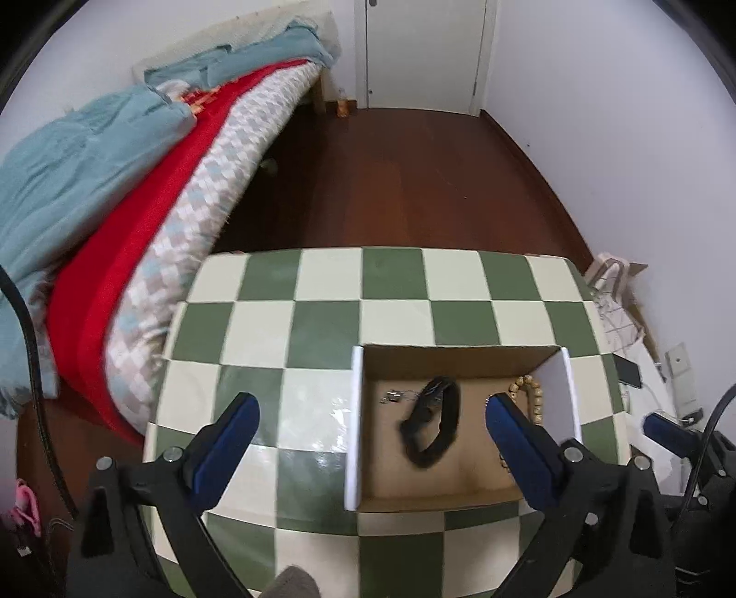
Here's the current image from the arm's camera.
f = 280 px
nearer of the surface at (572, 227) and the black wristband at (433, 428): The black wristband at (433, 428).
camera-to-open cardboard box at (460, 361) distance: 23 centimetres.
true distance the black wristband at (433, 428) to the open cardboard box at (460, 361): 7 centimetres.
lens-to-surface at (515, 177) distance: 125 centimetres.
